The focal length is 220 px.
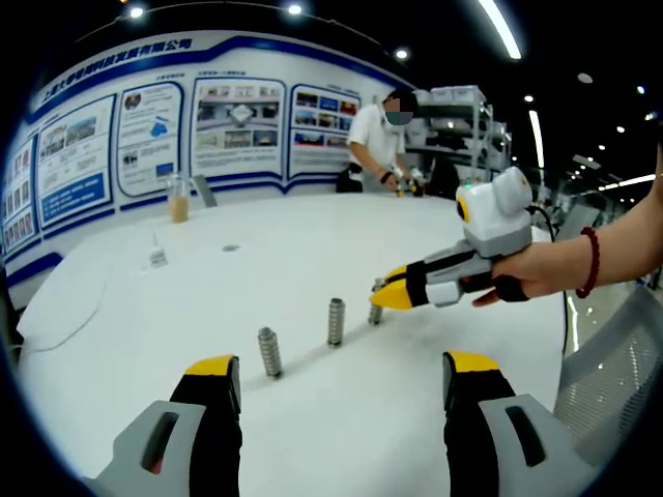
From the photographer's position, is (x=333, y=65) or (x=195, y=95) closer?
(x=195, y=95)

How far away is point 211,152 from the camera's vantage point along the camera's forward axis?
1.659 meters

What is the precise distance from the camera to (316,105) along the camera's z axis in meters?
2.061

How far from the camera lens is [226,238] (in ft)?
1.677

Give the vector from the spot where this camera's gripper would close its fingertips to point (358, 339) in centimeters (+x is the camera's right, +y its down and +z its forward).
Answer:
(2.1, 3.8, 12.0)

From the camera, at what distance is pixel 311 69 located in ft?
5.974

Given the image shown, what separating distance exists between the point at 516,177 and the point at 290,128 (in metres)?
2.364

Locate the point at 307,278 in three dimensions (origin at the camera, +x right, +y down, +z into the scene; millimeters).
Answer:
(-49, 40, 357)

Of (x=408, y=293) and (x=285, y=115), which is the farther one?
(x=285, y=115)

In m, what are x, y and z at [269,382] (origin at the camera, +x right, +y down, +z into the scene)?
(-0.062, 0.119, 0.172)

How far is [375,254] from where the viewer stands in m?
0.464

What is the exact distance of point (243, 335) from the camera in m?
0.225

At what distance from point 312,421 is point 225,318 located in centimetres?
17.3

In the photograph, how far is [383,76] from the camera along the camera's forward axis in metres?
2.362

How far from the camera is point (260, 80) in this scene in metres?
1.592

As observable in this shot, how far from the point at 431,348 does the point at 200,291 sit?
334 millimetres

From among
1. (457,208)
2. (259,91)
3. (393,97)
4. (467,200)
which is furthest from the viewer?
(259,91)

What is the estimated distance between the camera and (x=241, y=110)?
1644mm

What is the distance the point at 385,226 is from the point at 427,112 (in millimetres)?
2459

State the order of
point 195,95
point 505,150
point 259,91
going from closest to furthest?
1. point 195,95
2. point 259,91
3. point 505,150

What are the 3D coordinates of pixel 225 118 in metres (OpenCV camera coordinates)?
(-1.053, -1.276, 1.589)

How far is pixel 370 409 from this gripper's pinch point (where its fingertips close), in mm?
86

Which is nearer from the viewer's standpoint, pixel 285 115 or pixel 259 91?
pixel 259 91

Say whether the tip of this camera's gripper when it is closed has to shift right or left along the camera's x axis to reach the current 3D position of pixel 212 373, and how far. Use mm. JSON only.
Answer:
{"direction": "left", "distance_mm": 58}

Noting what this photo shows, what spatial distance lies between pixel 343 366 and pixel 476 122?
2378 millimetres

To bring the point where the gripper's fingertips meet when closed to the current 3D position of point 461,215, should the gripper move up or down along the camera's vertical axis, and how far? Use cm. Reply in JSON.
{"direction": "up", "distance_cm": 9.6}

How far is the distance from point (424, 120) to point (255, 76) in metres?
2.362
